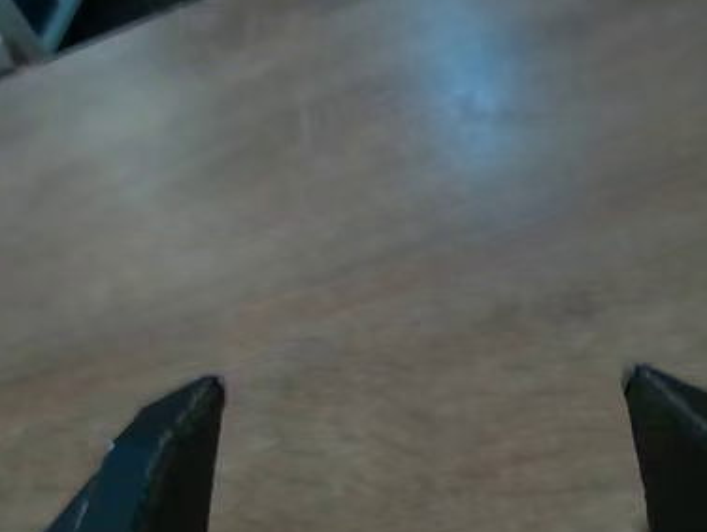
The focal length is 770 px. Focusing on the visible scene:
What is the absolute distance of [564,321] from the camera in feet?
0.557

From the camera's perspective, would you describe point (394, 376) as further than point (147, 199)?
No

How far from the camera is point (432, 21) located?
29.1 cm

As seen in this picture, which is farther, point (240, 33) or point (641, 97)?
point (240, 33)

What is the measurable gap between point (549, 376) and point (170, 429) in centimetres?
9.5

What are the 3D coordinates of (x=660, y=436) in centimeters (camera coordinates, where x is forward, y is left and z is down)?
(9.9, -4.0, 2.2)

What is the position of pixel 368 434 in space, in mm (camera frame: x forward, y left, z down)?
(166, -3, 37)

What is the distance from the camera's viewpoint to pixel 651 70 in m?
0.225

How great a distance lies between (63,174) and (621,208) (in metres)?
0.218

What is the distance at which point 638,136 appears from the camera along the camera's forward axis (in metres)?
0.206

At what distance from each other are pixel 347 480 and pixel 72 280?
0.442 ft

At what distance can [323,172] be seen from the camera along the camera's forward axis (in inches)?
9.66

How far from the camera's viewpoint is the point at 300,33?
32.2 centimetres

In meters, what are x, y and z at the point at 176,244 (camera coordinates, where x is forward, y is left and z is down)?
(0.245, 0.056, -0.007)

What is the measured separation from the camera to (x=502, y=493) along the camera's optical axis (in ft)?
0.477

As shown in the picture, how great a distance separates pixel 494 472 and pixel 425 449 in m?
0.016

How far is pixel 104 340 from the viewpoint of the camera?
223 mm

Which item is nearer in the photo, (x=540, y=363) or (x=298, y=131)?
(x=540, y=363)

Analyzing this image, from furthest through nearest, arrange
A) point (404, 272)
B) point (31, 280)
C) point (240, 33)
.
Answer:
point (240, 33) > point (31, 280) > point (404, 272)

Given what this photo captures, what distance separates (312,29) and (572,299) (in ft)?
0.629

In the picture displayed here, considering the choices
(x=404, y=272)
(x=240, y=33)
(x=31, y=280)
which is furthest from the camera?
(x=240, y=33)

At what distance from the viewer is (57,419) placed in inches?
8.11

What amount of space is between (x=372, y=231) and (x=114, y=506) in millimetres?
147
